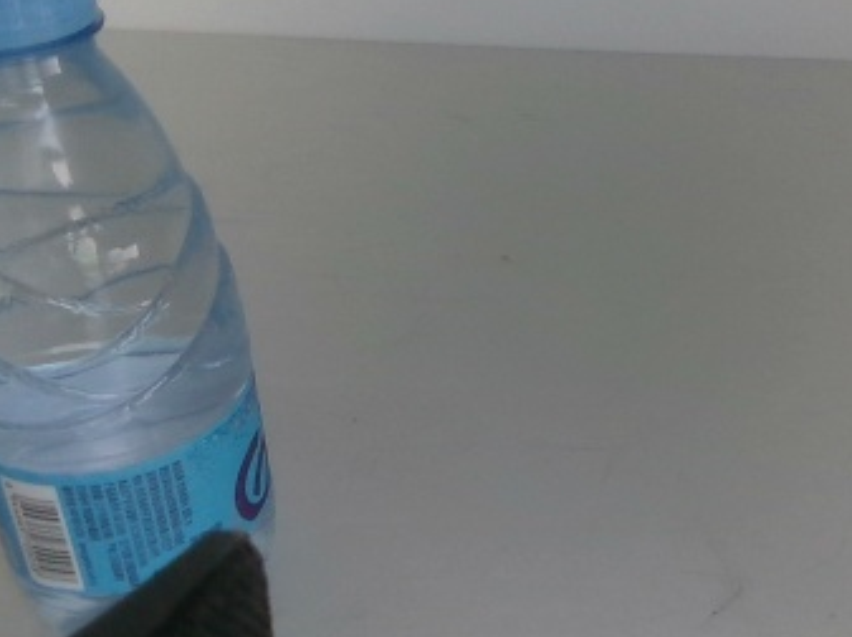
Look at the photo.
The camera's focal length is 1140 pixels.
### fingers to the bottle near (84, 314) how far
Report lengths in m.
around 0.151 m

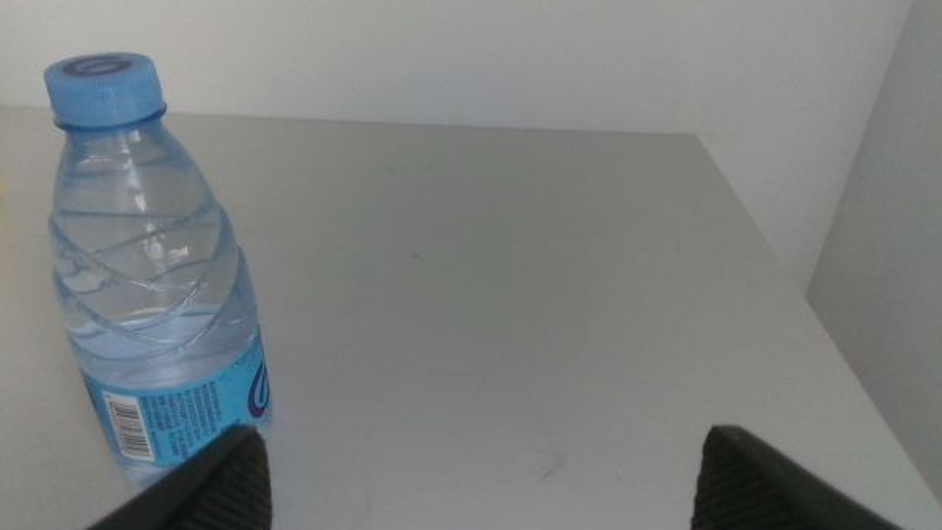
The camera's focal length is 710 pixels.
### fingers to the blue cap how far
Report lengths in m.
around 0.161 m

